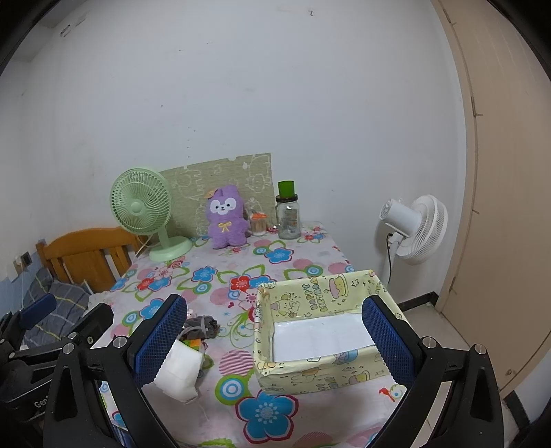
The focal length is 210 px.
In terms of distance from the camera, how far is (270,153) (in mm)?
737

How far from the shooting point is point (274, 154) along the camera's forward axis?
0.739 meters

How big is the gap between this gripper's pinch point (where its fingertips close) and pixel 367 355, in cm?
16.2

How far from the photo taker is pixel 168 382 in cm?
23.2

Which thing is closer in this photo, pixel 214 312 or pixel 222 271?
pixel 214 312

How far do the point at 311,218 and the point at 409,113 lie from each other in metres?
0.677

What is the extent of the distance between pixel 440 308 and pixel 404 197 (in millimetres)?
893

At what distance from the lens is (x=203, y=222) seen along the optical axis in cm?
81.7

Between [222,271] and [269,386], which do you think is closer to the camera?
[269,386]

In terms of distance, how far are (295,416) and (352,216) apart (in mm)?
789

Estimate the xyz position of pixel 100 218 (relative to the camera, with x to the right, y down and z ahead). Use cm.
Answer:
(-81.2, -8.5, 74.9)

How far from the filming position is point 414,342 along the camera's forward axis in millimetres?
64

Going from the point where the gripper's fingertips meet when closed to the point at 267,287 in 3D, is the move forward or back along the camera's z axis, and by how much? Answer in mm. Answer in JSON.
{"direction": "forward", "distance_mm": 206}

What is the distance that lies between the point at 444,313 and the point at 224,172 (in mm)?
1565

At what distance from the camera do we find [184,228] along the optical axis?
2.686 ft

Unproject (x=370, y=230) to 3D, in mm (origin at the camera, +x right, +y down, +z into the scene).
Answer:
(435, -26, 892)

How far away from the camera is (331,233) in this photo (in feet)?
2.889

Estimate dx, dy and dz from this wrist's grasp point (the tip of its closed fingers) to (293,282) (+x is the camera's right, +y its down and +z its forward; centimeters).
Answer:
(3.0, 3.7, 20.7)

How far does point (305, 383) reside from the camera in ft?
0.711

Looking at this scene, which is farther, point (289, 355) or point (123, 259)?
point (123, 259)

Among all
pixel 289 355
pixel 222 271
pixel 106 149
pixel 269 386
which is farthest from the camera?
pixel 106 149

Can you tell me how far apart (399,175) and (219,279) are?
0.841 metres

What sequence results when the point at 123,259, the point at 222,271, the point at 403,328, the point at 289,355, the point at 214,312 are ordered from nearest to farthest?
the point at 403,328
the point at 289,355
the point at 214,312
the point at 222,271
the point at 123,259

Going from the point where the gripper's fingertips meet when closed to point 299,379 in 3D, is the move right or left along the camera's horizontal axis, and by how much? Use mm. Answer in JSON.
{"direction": "right", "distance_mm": 29}

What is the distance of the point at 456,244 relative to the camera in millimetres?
926

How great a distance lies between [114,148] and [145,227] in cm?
44.1

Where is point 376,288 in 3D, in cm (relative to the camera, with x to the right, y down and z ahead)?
(16.4, 8.3, 30.3)
